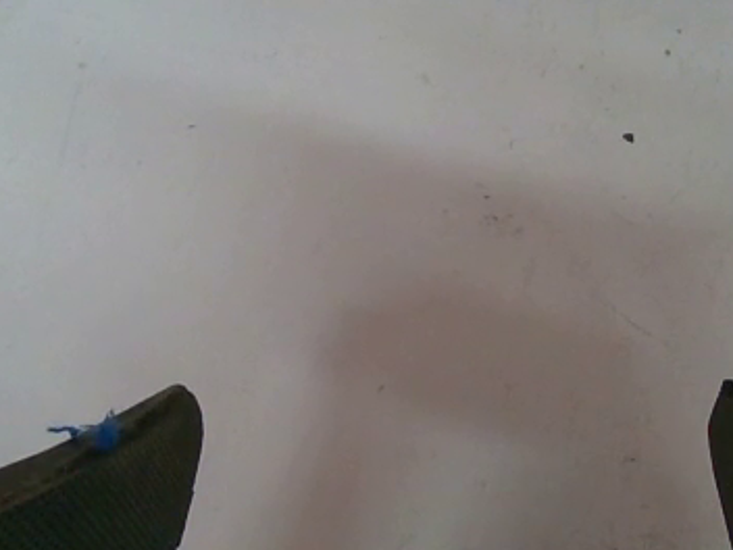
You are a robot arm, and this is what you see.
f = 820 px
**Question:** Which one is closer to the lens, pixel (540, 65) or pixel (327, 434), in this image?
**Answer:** pixel (327, 434)

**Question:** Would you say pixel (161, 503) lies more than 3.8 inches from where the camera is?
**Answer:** yes

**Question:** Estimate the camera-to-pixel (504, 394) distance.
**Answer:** 7.6 inches

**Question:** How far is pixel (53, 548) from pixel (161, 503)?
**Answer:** 1.4 inches

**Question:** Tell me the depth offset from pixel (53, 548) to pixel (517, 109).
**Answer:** 4.8 inches

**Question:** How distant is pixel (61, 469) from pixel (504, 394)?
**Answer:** 4.3 inches

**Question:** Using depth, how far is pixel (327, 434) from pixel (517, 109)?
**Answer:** 4.0 inches

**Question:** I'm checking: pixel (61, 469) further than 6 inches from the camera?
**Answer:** no

